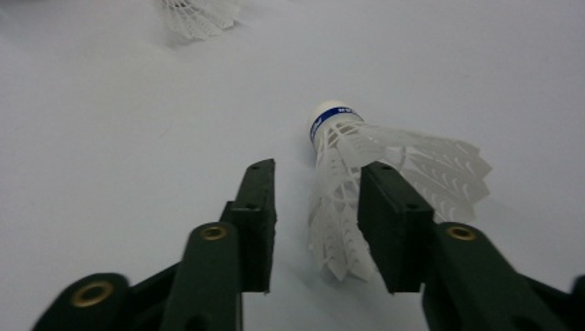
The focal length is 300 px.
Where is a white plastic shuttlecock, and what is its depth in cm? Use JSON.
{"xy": [196, 17], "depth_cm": 24.1}
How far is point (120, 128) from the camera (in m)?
0.17
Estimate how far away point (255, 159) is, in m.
0.15
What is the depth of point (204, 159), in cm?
15.4
